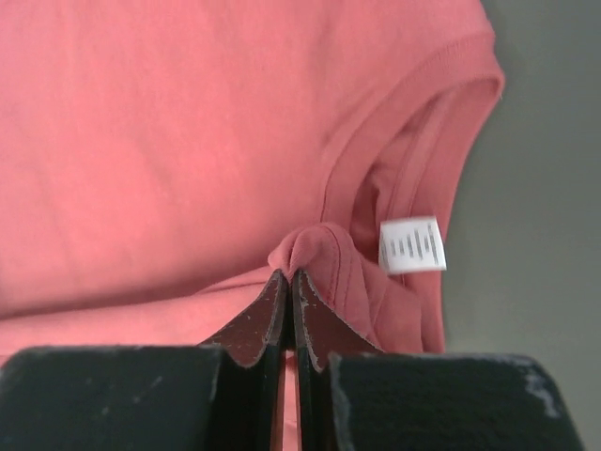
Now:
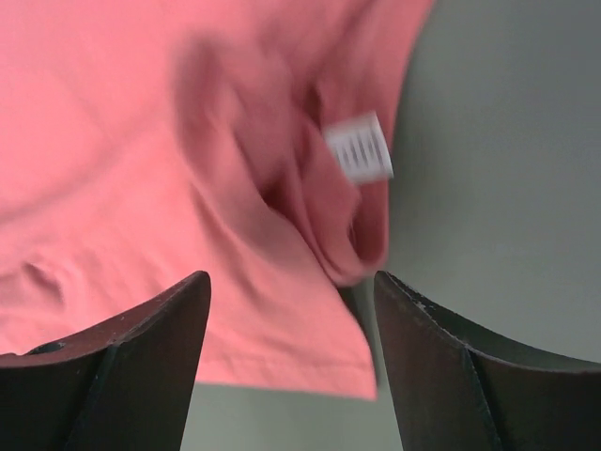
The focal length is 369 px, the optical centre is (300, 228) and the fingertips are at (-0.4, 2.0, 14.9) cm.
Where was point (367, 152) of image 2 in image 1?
[423, 248]
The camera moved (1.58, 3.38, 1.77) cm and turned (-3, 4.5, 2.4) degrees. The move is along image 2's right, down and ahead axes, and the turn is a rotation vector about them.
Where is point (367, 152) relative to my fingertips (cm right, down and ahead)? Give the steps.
Match in image 1: (423, 248)
Lens distortion: small
Corrected for the turn = (423, 248) rotated by (3, -4.5, -2.4) degrees = (392, 224)
Disparity in y = 224 − 152 = 72 px
Pixels from centre = 224 − 228 = -4 px
Depth = (focal length × move down − pixels from centre × move ahead) / disparity = (369 × 3.38 − (-4) × 1.77) / 72 = (1247.22 − (-7.08)) / 72 = 1254.3 / 72 = 17.4 cm
Right of the camera = (x − centre x) × depth / focal length = (367 − 300) × 17.4 / 369 = 3.2 cm
Down from the camera = (y − centre y) × depth / focal length = (152 − 228) × 17.4 / 369 = -3.6 cm
Offset = (right, down, depth) − fingertips = (3.2, -3.6, 17.4) − (-0.4, 2.0, 14.9) = (3.6, -5.6, 2.5) cm
Between the fingers? no
